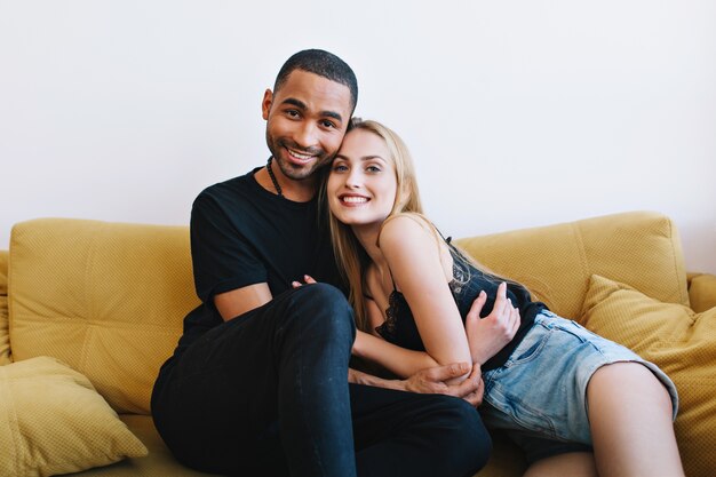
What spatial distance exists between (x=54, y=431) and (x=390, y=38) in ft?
4.59

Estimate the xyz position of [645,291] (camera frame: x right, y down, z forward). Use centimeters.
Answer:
(72, 13, 170)

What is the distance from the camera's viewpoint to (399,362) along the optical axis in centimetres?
144

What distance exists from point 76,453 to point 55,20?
1.40 meters

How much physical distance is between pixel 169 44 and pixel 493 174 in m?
1.06

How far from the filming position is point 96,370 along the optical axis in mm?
1745

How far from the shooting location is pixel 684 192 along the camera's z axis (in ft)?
6.57

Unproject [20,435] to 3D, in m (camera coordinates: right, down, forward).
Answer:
(-0.64, 0.37, 1.29)

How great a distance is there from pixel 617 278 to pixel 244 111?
117 centimetres

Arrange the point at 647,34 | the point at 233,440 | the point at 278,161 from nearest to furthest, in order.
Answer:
1. the point at 233,440
2. the point at 278,161
3. the point at 647,34

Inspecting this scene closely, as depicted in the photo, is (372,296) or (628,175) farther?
(628,175)

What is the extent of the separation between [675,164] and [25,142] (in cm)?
197

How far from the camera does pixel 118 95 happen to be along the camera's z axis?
2102mm

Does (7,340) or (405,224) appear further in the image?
(7,340)

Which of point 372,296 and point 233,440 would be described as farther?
point 372,296

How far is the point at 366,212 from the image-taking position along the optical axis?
151 centimetres

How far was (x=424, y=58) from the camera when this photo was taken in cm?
204

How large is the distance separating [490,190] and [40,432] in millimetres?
1357

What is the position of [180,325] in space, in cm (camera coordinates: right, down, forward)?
(-46, 23, 178)

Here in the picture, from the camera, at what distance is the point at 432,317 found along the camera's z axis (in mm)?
1351

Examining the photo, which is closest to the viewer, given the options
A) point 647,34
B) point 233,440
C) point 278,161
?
point 233,440

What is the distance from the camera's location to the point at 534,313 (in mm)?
1481

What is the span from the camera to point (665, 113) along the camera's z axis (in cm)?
200
